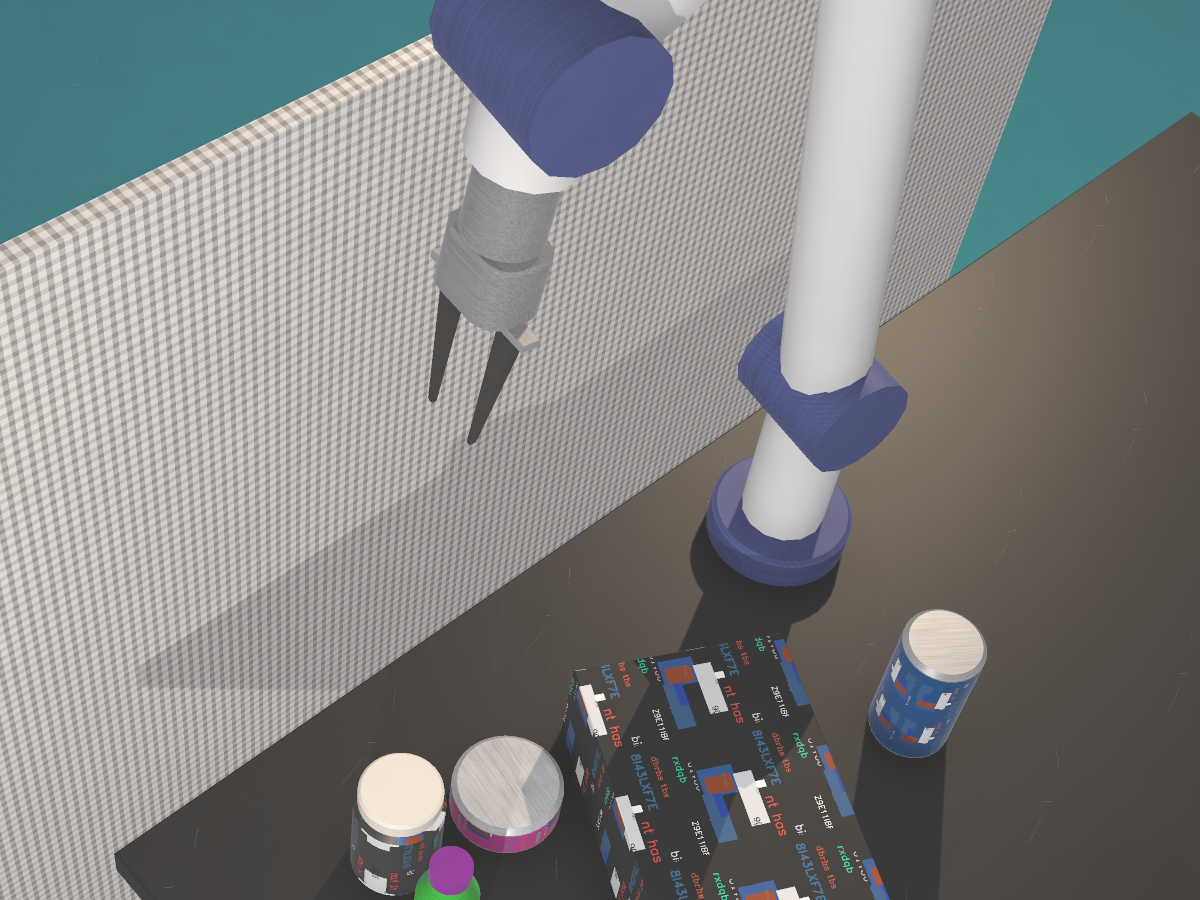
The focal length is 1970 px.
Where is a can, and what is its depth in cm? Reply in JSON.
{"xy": [506, 794], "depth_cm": 147.0}
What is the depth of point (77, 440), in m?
1.444
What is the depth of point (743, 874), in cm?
139.7
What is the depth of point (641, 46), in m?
1.019
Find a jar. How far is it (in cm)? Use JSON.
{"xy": [396, 822], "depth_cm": 136.8}
